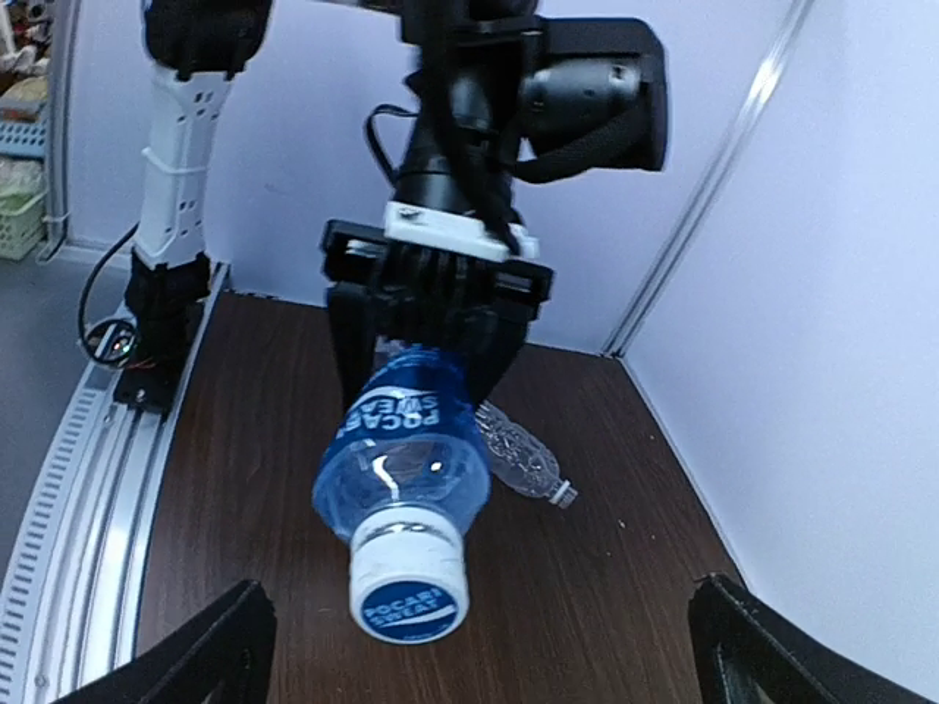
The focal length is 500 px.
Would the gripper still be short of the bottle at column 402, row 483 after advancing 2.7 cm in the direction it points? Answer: yes
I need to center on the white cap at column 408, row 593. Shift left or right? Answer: Going by the photo, left.
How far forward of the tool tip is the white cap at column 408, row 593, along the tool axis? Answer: Roughly 0.012 m ahead of the tips.
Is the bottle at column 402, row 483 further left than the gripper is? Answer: yes
